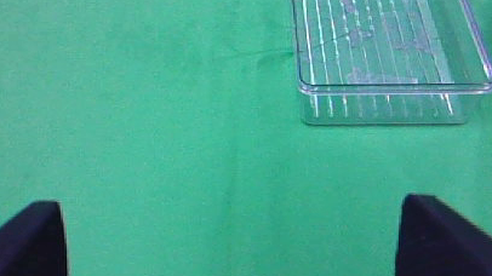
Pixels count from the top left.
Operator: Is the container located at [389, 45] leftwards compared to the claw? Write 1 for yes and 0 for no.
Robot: 0
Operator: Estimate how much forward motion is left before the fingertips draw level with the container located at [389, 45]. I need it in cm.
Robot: About 36.9 centimeters, forward only.
